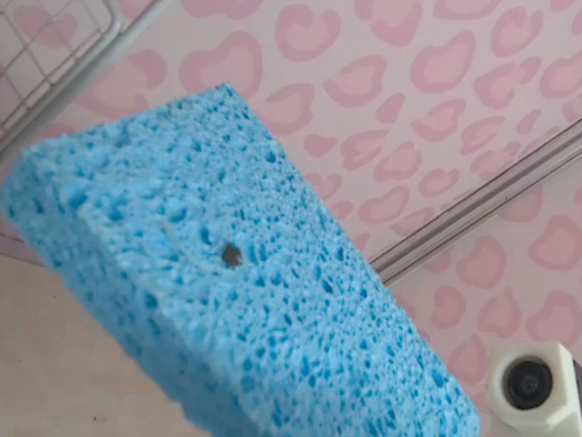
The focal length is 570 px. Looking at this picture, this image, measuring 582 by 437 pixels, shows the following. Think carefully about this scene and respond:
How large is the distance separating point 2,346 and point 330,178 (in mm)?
358

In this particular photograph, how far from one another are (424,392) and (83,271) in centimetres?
9.3

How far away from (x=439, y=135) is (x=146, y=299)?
23.79 inches

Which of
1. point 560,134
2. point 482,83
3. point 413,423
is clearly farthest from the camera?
point 560,134

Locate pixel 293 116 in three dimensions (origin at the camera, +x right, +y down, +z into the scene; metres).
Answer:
(0.007, -0.090, 0.588)

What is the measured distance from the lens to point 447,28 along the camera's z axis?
1.836 feet

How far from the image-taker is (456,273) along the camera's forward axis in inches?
31.27

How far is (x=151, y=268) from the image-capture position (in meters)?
0.111

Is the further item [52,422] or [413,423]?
[52,422]

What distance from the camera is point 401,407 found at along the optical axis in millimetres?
142

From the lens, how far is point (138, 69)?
1.659ft

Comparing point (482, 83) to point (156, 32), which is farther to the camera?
point (482, 83)

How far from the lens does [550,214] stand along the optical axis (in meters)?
0.739

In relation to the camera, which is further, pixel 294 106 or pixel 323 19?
pixel 294 106

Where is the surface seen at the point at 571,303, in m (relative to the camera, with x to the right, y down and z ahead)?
(0.365, 0.102, 0.689)

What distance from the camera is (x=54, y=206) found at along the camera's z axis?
108 millimetres

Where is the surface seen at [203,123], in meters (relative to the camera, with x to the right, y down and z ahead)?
(-0.020, -0.021, 0.150)

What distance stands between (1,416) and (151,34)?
0.969 ft

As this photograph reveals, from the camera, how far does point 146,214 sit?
0.389 ft

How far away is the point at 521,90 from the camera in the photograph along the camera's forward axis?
652 mm

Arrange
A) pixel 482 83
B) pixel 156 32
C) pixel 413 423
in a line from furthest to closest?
pixel 482 83 > pixel 156 32 > pixel 413 423

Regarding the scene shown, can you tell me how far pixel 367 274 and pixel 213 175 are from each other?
52 mm

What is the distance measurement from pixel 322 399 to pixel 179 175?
0.055 m
